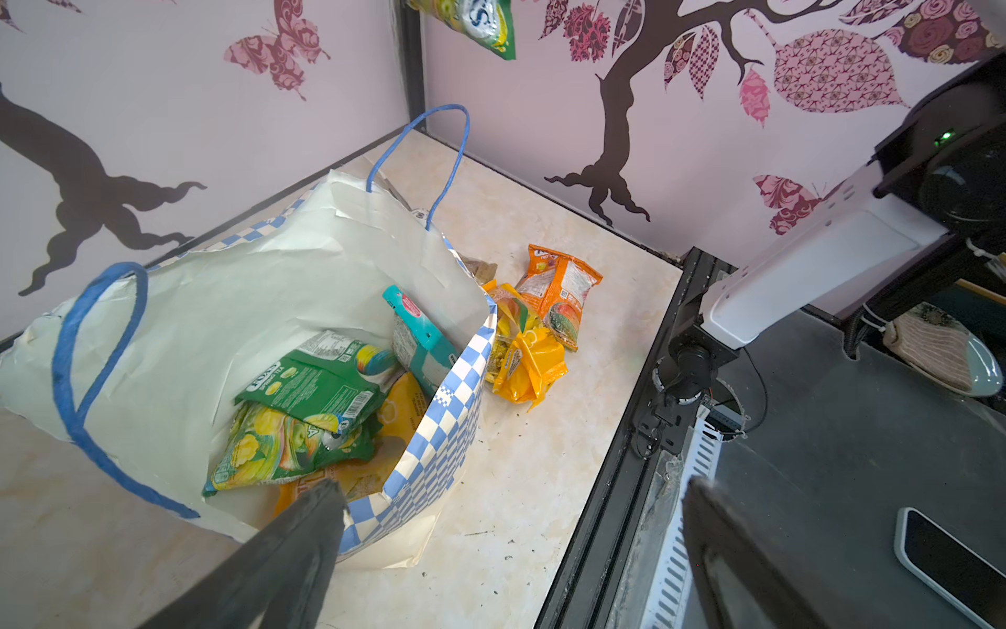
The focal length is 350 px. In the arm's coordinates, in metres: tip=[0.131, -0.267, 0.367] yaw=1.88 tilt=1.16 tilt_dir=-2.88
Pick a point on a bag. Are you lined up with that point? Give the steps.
Bag: pixel (221, 308)
Where the gripper would land, going straight down: (471, 585)
Gap right in the picture ≈ -0.261 m
Gap up in the picture ≈ 0.197 m
Picture right, in the arm's axes = (cos(yaw), sin(yaw)) = (cos(1.88), sin(1.88)) = (-0.304, 0.953)
Picture up, in the arm's axes = (-sin(yaw), cos(yaw)) = (-0.953, -0.304)
Move = gap right · picture right + gap up · picture up = -0.261 · (-0.304, 0.953) + 0.197 · (-0.953, -0.304) = (-0.108, -0.309) m
Goal = tip + move = (0.131, -0.267) + (-0.108, -0.309) = (0.023, -0.576) m
Distance to move = √((-0.108)² + (-0.309)²) = 0.327 m
Lined up (within 0.02 m)? 0.327 ≥ 0.02, so no
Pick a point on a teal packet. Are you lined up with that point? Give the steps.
Teal packet: pixel (424, 350)
Where the gripper would land, going straight down: (471, 585)
Gap right in the picture ≈ -0.065 m
Gap up in the picture ≈ 0.185 m
Picture right, in the arm's axes = (cos(yaw), sin(yaw)) = (cos(1.88), sin(1.88)) = (-0.304, 0.953)
Picture up, in the arm's axes = (-sin(yaw), cos(yaw)) = (-0.953, -0.304)
Move = gap right · picture right + gap up · picture up = -0.065 · (-0.304, 0.953) + 0.185 · (-0.953, -0.304) = (-0.157, -0.118) m
Goal = tip + move = (0.131, -0.267) + (-0.157, -0.118) = (-0.026, -0.385) m
Distance to move = √((-0.157)² + (-0.118)²) = 0.196 m
Lined up (within 0.02 m)? 0.196 ≥ 0.02, so no
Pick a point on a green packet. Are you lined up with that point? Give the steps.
Green packet: pixel (326, 383)
Where the gripper would land, going straight down: (471, 585)
Gap right in the picture ≈ -0.183 m
Gap up in the picture ≈ 0.178 m
Picture right, in the arm's axes = (cos(yaw), sin(yaw)) = (cos(1.88), sin(1.88)) = (-0.304, 0.953)
Picture up, in the arm's axes = (-sin(yaw), cos(yaw)) = (-0.953, -0.304)
Move = gap right · picture right + gap up · picture up = -0.183 · (-0.304, 0.953) + 0.178 · (-0.953, -0.304) = (-0.114, -0.229) m
Goal = tip + move = (0.131, -0.267) + (-0.114, -0.229) = (0.017, -0.496) m
Distance to move = √((-0.114)² + (-0.229)²) = 0.256 m
Lined up (within 0.02 m)? 0.256 ≥ 0.02, so no
